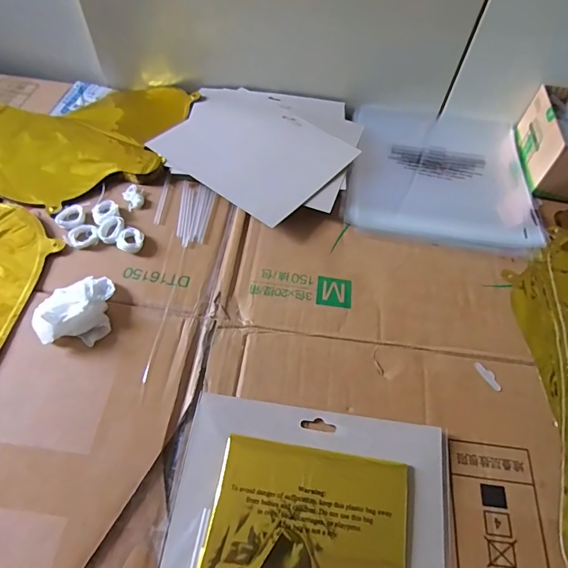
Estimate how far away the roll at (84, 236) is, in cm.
42.7
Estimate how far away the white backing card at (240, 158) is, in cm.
49.6
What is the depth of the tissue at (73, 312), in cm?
36.1
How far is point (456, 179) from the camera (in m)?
0.504
